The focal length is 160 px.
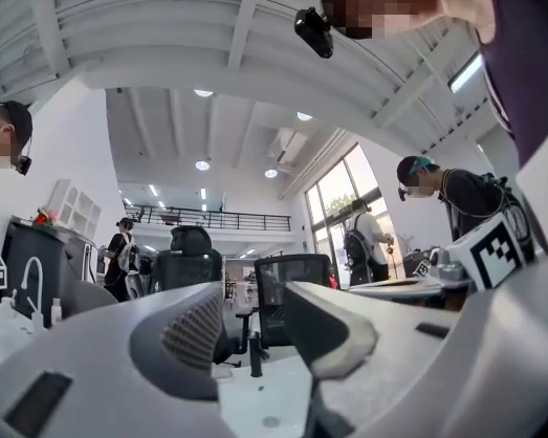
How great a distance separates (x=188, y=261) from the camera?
81.3 centimetres

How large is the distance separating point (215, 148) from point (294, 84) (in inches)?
200.25

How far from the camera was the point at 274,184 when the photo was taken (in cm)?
740.5

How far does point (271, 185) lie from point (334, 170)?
3.02m

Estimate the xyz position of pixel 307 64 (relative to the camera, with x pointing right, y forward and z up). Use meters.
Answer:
(0.356, 1.088, 1.438)

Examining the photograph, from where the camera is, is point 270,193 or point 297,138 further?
point 270,193

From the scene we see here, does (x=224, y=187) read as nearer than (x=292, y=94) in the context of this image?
No

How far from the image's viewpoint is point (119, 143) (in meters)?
3.68

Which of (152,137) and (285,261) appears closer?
(285,261)

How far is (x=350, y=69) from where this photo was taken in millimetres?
1130

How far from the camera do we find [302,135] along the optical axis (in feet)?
16.11

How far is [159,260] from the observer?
0.85m

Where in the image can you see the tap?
(256, 351)

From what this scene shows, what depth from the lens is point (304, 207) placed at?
6719 millimetres

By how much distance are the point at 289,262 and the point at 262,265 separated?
16.8 centimetres

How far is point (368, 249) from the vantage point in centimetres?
171.5

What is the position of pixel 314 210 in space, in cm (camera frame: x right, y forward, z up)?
(168.3, 643.7, 35.4)

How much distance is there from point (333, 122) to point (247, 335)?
2083 millimetres
